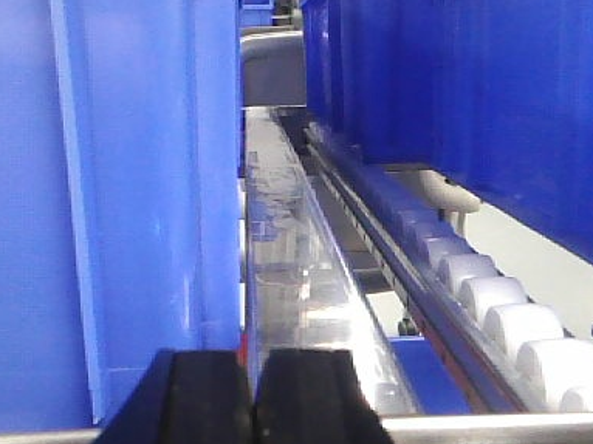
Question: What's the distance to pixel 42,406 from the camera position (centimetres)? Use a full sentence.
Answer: The distance from the camera to pixel 42,406 is 21.4 cm.

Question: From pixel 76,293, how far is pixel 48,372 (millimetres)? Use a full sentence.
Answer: As the crow flies, pixel 76,293 to pixel 48,372 is 26 mm.

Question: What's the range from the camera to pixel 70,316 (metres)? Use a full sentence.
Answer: Seen from the camera, pixel 70,316 lies at a depth of 0.206 m.

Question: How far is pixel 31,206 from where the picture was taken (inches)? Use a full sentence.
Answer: The distance from the camera to pixel 31,206 is 7.6 in.

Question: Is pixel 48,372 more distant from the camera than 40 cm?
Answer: no

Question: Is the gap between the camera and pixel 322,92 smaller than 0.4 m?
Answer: no

